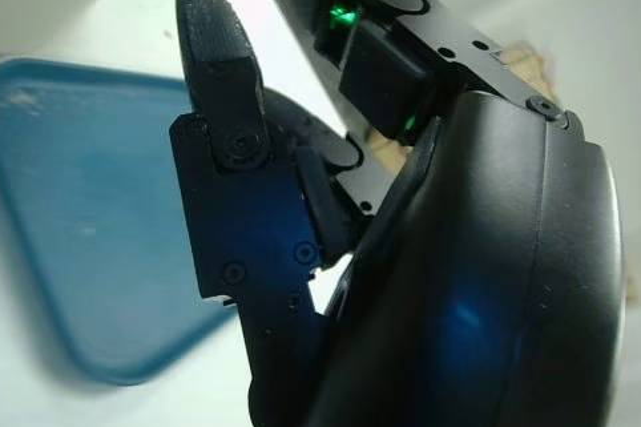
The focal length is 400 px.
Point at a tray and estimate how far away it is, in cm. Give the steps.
Position in the image: (72, 216)
Edge pixels: (71, 65), (139, 383)
Size in the image = √((139 - 71)² + (383 - 65)²) = 325 px
Actual size ≈ 17.2 cm
Distance from the camera = focal length × actual size / size in the image = 400 × 17.2 / 325 = 21.2 cm
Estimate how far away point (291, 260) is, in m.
0.076
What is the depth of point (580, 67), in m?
3.368
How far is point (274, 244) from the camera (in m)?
0.076
